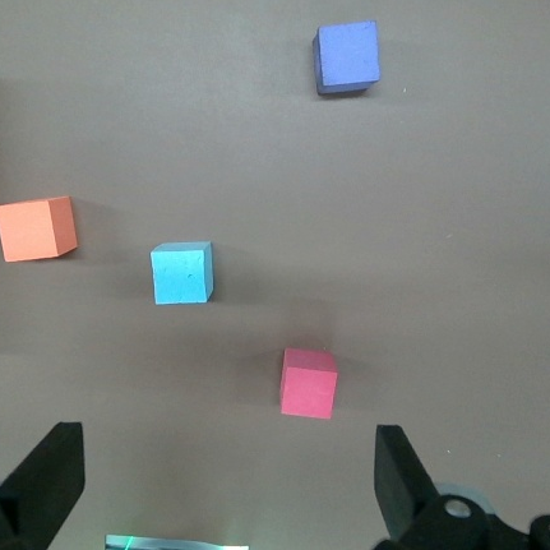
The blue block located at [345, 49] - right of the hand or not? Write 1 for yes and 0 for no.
1
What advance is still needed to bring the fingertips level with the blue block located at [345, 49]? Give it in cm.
35.9 cm
